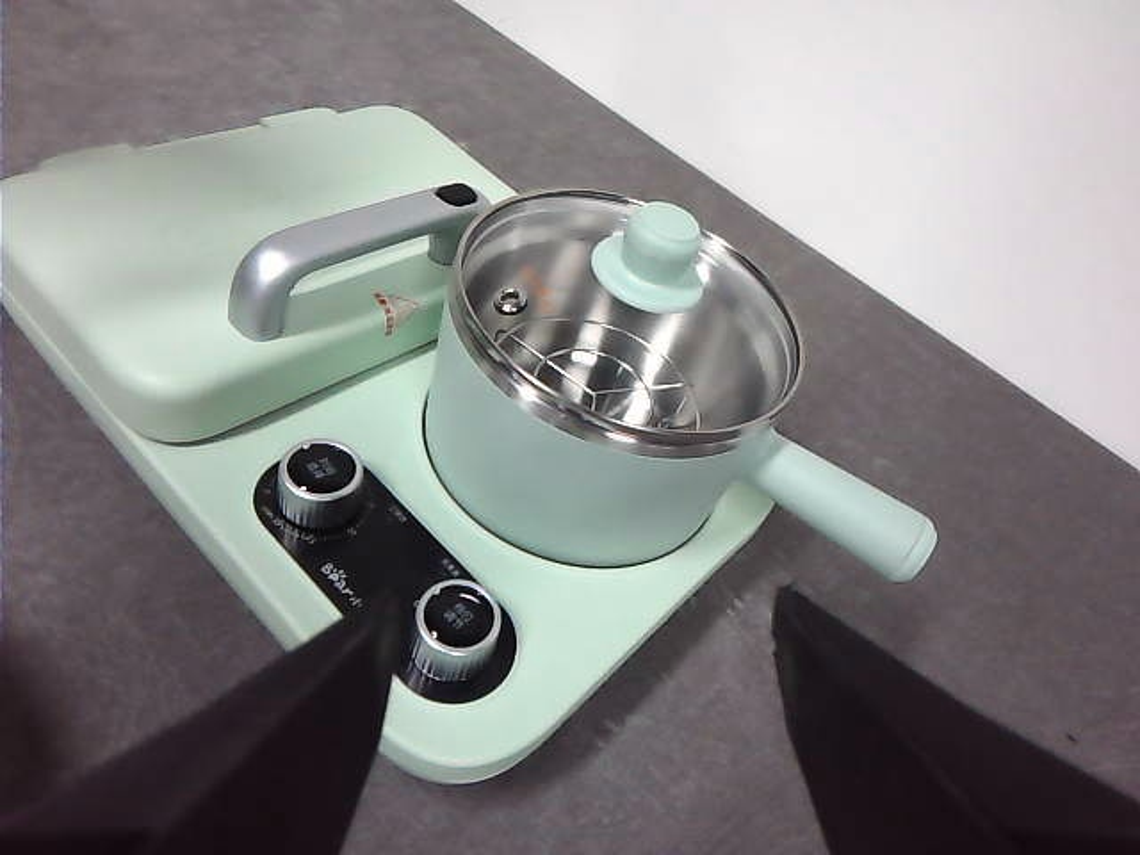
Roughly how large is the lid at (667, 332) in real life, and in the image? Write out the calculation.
Real span ≈ 14.9 cm
Edges: (460, 272), (798, 371)
Span in pixels = √((798 - 460)² + (371 - 272)²) = 352 px
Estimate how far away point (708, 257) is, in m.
0.368
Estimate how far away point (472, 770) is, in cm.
28.9
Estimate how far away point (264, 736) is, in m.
0.081
